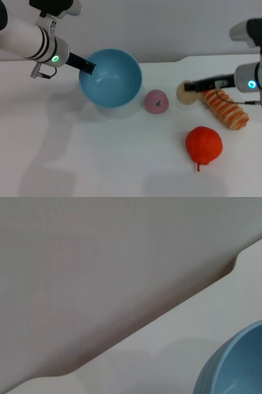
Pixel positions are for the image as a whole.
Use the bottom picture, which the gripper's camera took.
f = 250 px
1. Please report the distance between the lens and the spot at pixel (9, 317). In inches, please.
I'd say 9.6 in.
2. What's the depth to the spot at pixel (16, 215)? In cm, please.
Around 18.4 cm.
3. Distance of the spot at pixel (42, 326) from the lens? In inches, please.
The camera is 11.1 in from the spot at pixel (42, 326).
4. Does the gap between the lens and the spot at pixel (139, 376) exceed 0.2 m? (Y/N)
Y
